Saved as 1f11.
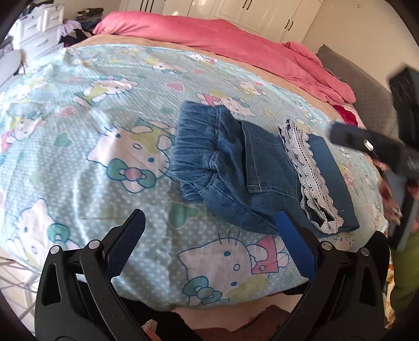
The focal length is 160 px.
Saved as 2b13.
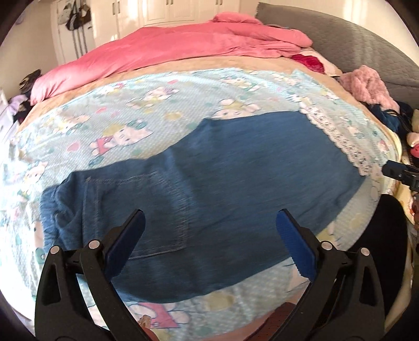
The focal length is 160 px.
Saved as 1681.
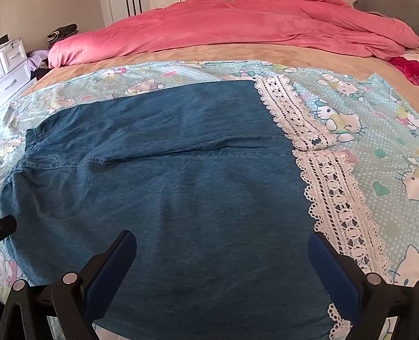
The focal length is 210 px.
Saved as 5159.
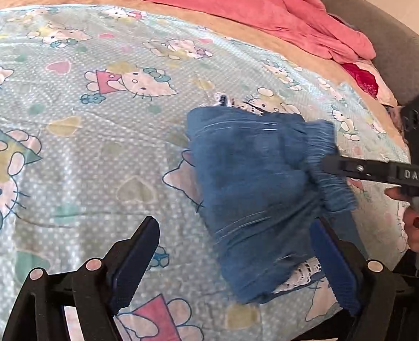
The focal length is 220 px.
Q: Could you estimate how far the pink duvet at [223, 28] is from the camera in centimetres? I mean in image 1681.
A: 62.2
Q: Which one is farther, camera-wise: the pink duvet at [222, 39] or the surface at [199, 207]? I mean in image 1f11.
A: pink duvet at [222, 39]
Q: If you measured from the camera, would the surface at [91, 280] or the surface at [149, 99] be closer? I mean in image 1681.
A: surface at [91, 280]
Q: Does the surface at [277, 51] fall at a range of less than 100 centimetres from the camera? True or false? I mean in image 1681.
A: true
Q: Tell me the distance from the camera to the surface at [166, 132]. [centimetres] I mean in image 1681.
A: 29.2
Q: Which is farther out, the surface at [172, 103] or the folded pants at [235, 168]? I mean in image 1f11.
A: surface at [172, 103]
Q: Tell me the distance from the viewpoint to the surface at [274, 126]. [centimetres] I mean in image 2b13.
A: 26.4
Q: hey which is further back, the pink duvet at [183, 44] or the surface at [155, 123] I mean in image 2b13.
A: pink duvet at [183, 44]
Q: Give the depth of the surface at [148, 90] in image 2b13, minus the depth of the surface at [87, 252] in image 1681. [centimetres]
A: 20.7
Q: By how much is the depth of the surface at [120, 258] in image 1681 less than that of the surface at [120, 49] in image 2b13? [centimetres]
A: 40.5
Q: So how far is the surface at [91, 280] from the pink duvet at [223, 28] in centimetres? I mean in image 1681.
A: 78.3
